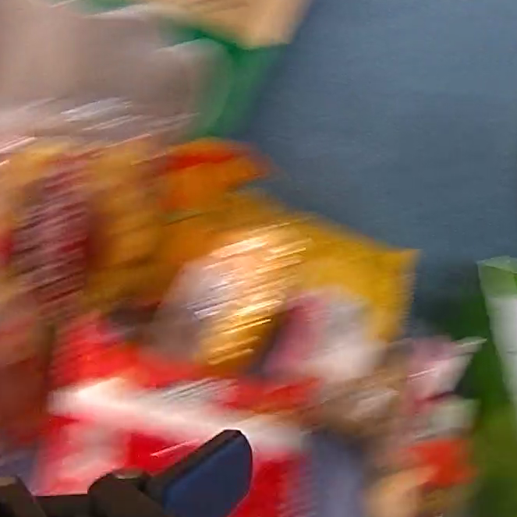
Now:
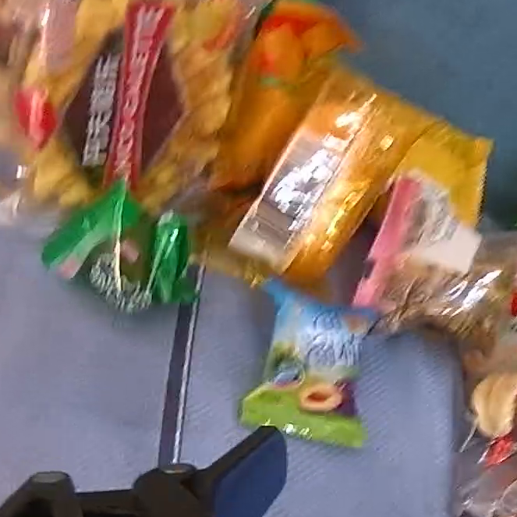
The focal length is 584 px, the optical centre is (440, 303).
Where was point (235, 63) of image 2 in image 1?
[150, 199]
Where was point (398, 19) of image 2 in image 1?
[311, 144]
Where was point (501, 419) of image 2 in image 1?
[401, 511]
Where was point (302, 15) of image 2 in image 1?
[214, 152]
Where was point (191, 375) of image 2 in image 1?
hidden
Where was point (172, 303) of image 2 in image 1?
hidden
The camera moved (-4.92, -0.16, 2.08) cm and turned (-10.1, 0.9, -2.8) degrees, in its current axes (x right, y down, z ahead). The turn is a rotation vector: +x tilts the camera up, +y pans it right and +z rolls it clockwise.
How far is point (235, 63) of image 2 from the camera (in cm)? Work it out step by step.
In image 1: (150, 199)
Lens distortion: too large to triangulate
Estimated depth ≈ 19.1 cm
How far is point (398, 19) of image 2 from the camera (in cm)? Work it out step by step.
In image 1: (311, 144)
Lens distortion: too large to triangulate
Estimated depth ≈ 26.8 cm
